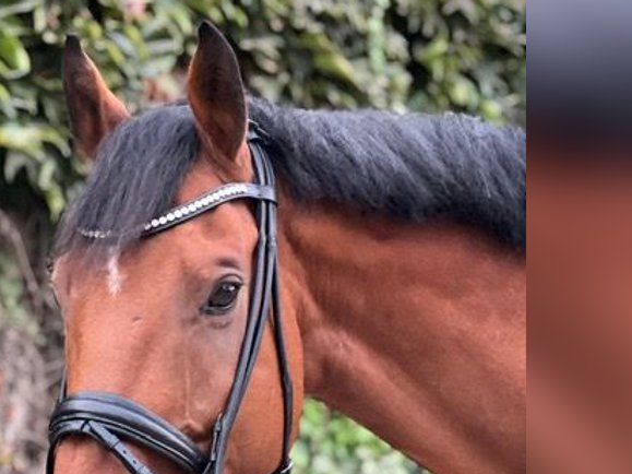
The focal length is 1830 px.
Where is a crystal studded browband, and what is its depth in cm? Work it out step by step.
Pixel: (194, 208)
Endpoints: (81, 234), (270, 187)
Size in pixels = sqrt((270 - 81)^2 + (234 - 187)^2) = 195 px
True size: about 21.0 cm
Depth = focal length * true size / size in pixels = 1830 * 21.0 / 195 = 197.1 cm
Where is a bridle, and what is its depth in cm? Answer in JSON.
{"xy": [209, 467], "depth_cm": 197.6}
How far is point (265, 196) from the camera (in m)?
2.00
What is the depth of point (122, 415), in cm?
190.2
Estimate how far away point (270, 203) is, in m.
2.01
